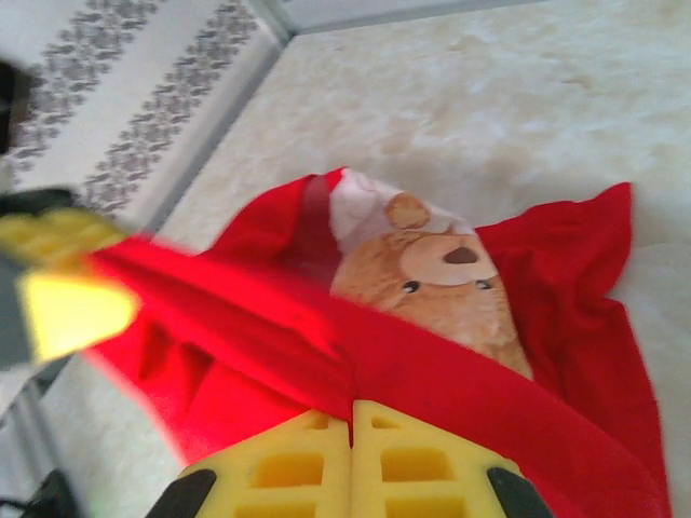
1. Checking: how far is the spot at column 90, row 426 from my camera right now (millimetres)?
That's 515 mm.
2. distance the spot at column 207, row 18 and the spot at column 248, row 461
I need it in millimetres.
Somewhere around 797 mm.
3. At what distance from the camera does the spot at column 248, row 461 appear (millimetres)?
Roughly 66 mm from the viewpoint.
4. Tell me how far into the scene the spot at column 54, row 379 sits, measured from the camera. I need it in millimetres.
The depth is 673 mm.
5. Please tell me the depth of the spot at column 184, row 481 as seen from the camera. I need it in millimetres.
Depth: 60 mm.
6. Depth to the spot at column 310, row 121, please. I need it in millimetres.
That's 578 mm.
